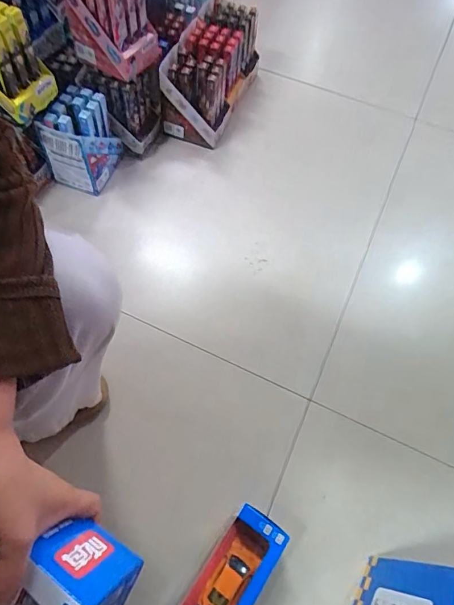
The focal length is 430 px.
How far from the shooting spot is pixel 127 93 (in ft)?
2.89

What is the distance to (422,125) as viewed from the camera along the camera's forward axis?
3.508ft

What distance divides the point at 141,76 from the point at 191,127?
15.9 cm

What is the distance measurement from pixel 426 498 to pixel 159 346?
19.33 inches

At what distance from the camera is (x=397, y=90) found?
1.10 meters

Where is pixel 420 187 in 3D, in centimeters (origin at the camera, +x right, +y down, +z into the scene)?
(46.9, -28.0, 107.7)

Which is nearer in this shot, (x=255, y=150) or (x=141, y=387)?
(x=141, y=387)

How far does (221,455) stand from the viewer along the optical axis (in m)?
0.69

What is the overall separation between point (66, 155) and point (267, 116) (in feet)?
1.81

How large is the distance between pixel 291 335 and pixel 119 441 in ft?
1.23

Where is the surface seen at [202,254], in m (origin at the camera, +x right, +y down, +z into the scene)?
(-0.052, -0.099, 0.876)

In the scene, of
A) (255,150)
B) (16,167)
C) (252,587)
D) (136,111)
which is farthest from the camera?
(255,150)

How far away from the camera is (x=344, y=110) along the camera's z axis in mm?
1151

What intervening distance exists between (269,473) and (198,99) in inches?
31.23

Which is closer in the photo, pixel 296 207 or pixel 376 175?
pixel 296 207

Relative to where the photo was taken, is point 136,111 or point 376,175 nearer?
point 136,111

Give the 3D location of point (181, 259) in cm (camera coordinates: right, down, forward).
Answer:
(-9.5, -9.0, 87.4)

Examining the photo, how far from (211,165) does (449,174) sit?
22.46 inches

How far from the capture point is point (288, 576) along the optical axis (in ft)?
1.99

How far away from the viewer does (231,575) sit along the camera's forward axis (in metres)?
0.56

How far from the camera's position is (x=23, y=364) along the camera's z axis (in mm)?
288

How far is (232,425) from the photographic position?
2.321ft

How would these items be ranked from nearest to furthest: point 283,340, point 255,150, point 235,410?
point 235,410
point 283,340
point 255,150
